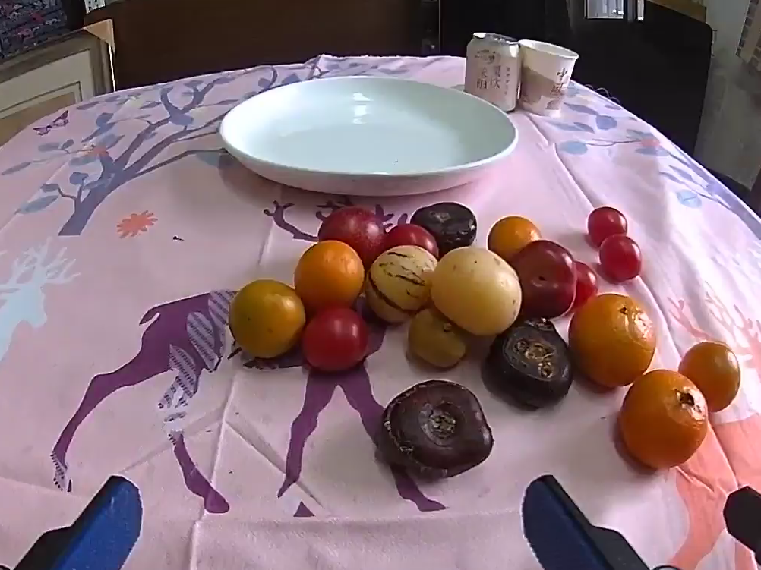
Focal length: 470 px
**Question:** Suppose a coordinate system puts the tomato seen at x=335, y=336 at a higher x than the paper cup. Toward which image side, right or left, does x increase?
**Answer:** left

**Question:** Suppose the robot is aiming for the paper cup but is positioned above the tomato seen at x=335, y=336 by mistake. To fix this, should it move right or left?
**Answer:** right

